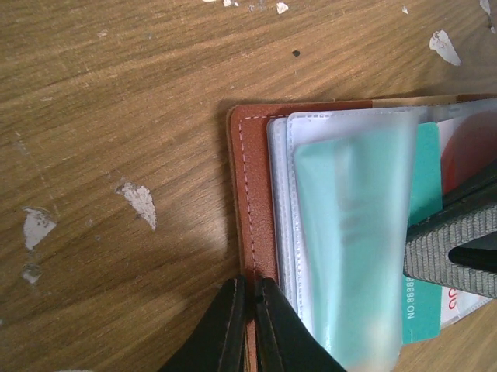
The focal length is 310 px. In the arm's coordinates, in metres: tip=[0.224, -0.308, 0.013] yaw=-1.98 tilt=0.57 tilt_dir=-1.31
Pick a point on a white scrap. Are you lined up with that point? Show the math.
White scrap: at (440, 44)
Going straight down, the gripper lands at: (249, 298)
Offset right in the picture: about 0.091 m
Offset up in the picture: about 0.090 m
Picture right, in the arm's axes = (cos(yaw), sin(yaw)) = (cos(-1.98), sin(-1.98)) = (-0.398, -0.917)
Picture up, in the arm's axes = (-sin(yaw), cos(yaw)) = (0.917, -0.398)
Move = offset right * picture right + offset up * picture up = 0.091 * (-0.398, -0.917) + 0.090 * (0.917, -0.398) = (0.046, -0.119) m
Goal = tip + move = (0.224, -0.308) + (0.046, -0.119) = (0.270, -0.427) m
Length of the move = sqrt(0.046^2 + (-0.119)^2) = 0.128 m
Lined up (within 0.02 m)? 0.128 >= 0.02, so no
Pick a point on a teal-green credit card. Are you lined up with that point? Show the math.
Teal-green credit card: at (422, 296)
Going straight down, the gripper lands at: (249, 298)
Offset right in the picture: about 0.066 m
Offset up in the picture: about -0.009 m
Picture right, in the arm's axes = (cos(yaw), sin(yaw)) = (cos(-1.98), sin(-1.98)) = (-0.398, -0.917)
Picture up, in the arm's axes = (-sin(yaw), cos(yaw)) = (0.917, -0.398)
Move = offset right * picture right + offset up * picture up = 0.066 * (-0.398, -0.917) + (-0.009) * (0.917, -0.398) = (-0.035, -0.057) m
Goal = tip + move = (0.224, -0.308) + (-0.035, -0.057) = (0.189, -0.365) m
Length of the move = sqrt((-0.035)^2 + (-0.057)^2) = 0.067 m
Lined up (within 0.02 m)? 0.067 >= 0.02, so no
